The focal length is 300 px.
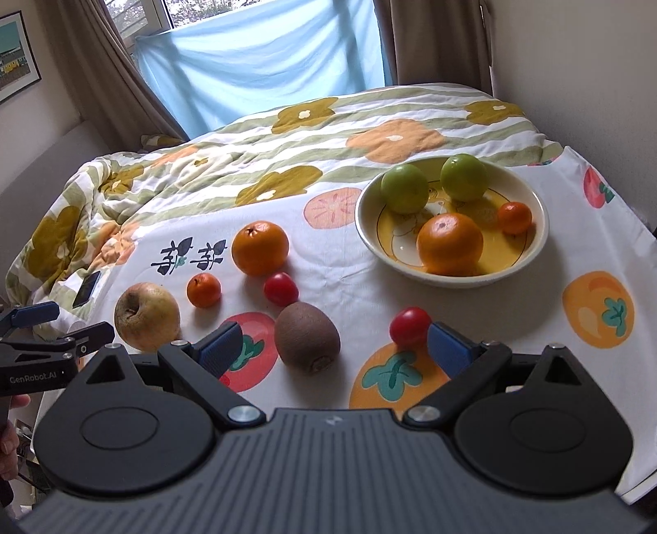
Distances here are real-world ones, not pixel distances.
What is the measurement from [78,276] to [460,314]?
107.1 centimetres

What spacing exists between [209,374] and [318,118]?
1.15 meters

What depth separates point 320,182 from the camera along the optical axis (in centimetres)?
74.4

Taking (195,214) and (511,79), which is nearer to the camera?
(195,214)

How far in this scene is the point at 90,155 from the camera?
121.0 cm

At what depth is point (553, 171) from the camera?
335mm

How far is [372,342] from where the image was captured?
24.2 centimetres

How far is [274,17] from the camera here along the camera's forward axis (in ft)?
3.89

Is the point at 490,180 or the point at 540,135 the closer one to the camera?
the point at 490,180

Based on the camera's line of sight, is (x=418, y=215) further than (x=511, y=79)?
No

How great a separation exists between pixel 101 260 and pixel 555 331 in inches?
44.67

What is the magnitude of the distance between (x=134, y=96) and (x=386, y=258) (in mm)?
1773

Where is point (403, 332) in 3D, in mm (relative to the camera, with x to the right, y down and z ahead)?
(54, 61, 222)

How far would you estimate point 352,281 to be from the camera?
29.2 centimetres

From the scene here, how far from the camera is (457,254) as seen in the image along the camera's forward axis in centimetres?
22.8

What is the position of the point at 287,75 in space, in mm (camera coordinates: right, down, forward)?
(-233, -927, 1409)

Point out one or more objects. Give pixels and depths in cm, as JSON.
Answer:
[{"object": "kiwi", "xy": [307, 338], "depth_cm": 22.2}, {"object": "cloth", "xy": [337, 288], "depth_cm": 29.0}, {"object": "bowl", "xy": [452, 281], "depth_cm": 22.2}]

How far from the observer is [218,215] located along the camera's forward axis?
43.6 centimetres
